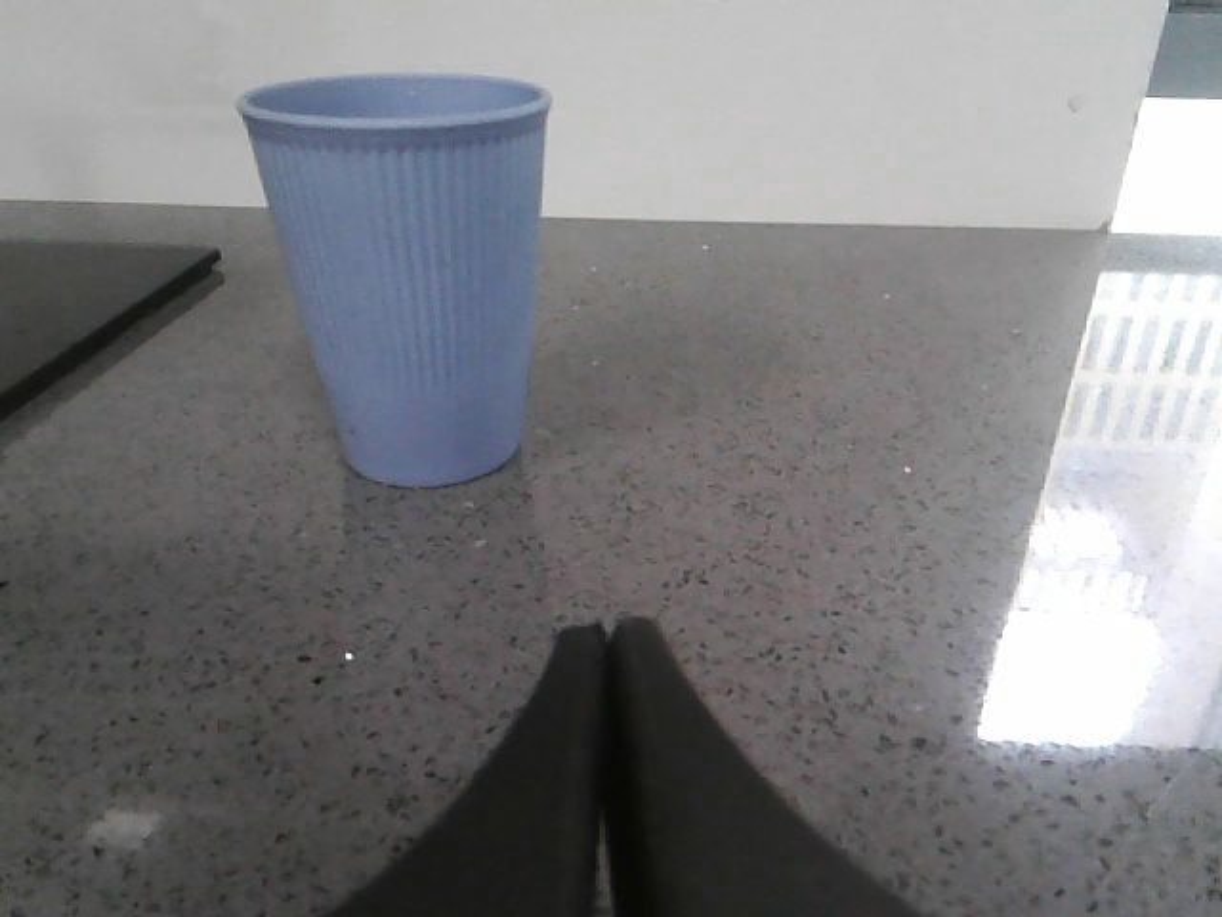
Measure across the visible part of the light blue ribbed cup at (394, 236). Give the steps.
Actual span ≈ 12.3 cm
Edges: (394, 75), (394, 486)
Span in the image = 486 - 75 = 411 px
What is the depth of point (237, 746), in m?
0.19
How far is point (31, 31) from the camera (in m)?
0.51
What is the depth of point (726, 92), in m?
0.51
